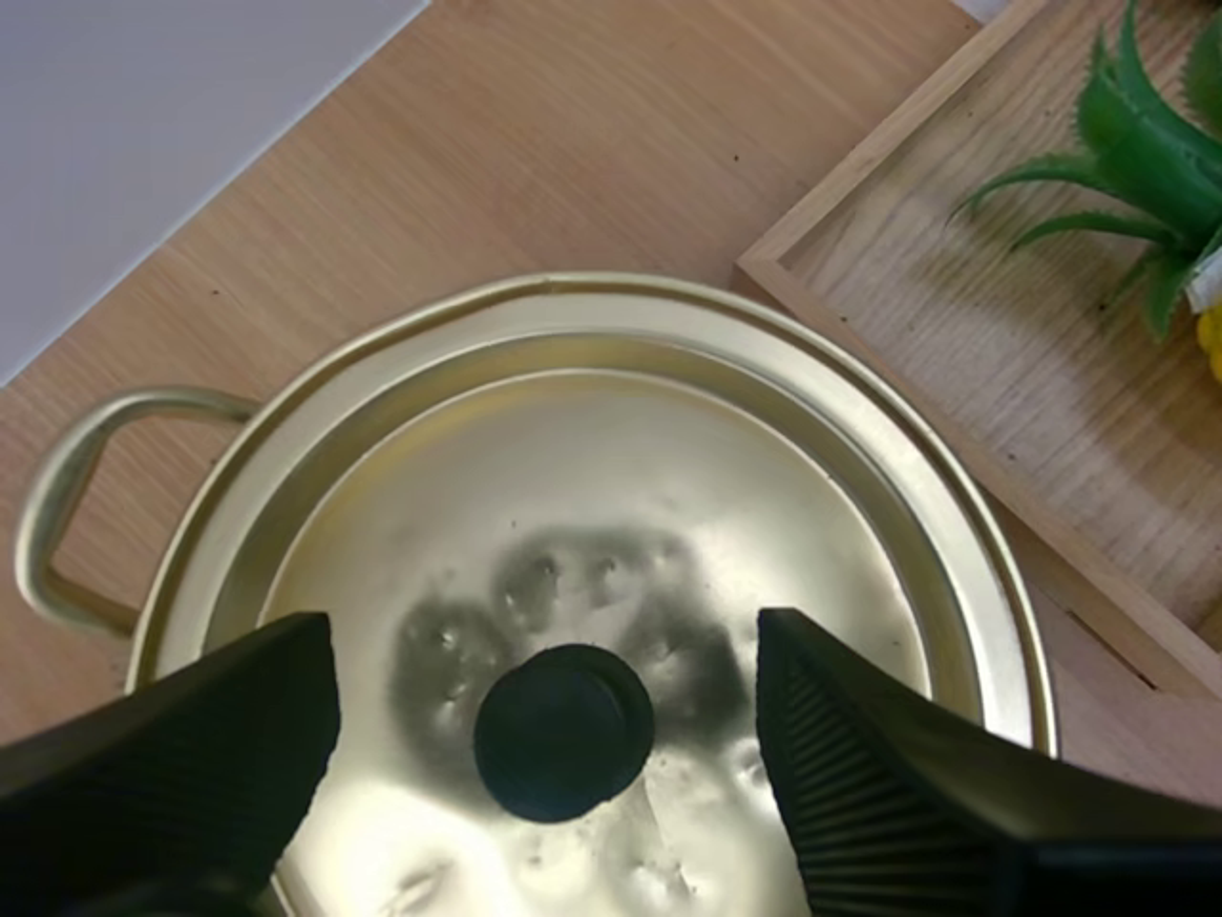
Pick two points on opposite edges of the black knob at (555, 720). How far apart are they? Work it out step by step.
Real size ≈ 2.3 cm
Edges: (523, 663), (601, 801)
Size in the image = √((601 − 523)² + (801 − 663)²) = 159 px
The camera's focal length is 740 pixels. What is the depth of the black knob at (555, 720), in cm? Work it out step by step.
Depth = focal length × real size / size in the image = 740 × 2.3 / 159 = 10.7 cm
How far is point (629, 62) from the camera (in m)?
0.241
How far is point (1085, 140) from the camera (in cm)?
16.2
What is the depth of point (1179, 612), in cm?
19.1
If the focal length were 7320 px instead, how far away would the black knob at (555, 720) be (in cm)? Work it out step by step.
Depth = focal length × real size / size in the image = 7320 × 2.3 / 159 = 105.9 cm
